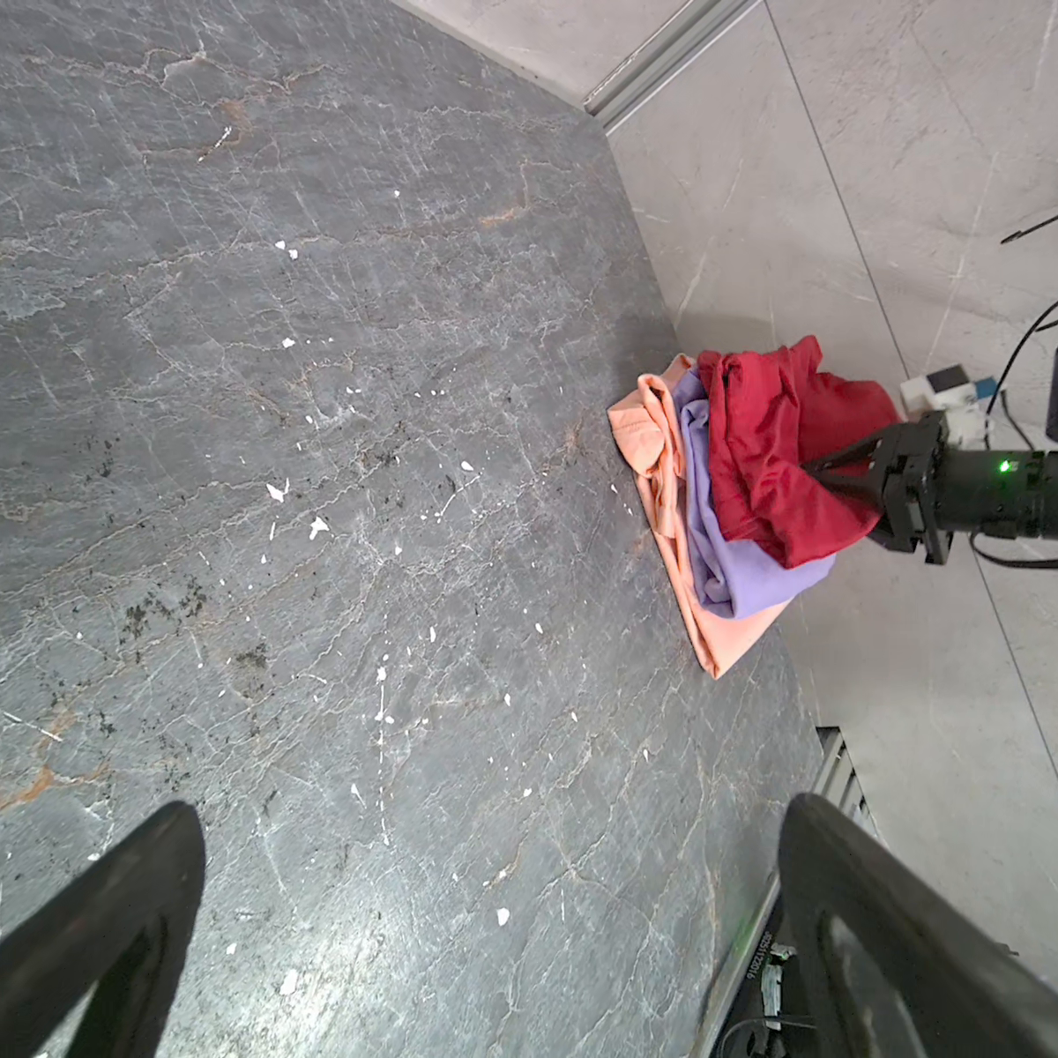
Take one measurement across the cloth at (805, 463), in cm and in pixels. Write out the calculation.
Actual size: about 16.5 cm
Edges: (792, 348), (817, 558)
Size in pixels = sqrt((817 - 792)^2 + (558 - 348)^2) = 211 px
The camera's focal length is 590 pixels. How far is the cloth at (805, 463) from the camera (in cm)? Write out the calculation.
Depth = focal length * actual size / size in pixels = 590 * 16.5 / 211 = 46.1 cm
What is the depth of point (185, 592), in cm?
23.4
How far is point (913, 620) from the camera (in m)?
0.61
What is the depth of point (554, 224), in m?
0.53
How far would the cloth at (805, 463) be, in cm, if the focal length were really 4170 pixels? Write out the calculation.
Depth = focal length * actual size / size in pixels = 4170 * 16.5 / 211 = 326.1 cm
